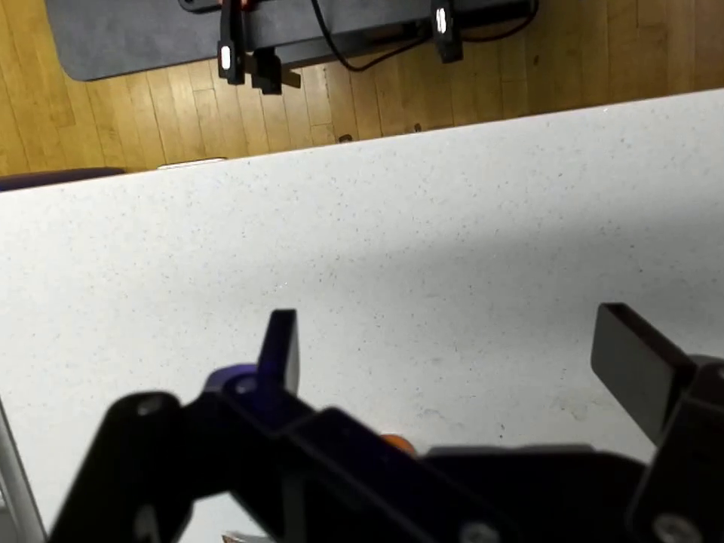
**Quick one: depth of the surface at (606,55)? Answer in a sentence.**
The estimated depth of the surface at (606,55) from the camera is 133.2 centimetres.

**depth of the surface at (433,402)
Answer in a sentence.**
The surface at (433,402) sits 57.1 centimetres from the camera.

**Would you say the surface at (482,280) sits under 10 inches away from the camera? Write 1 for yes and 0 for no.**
0

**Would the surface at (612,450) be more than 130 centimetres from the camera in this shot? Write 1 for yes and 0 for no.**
0

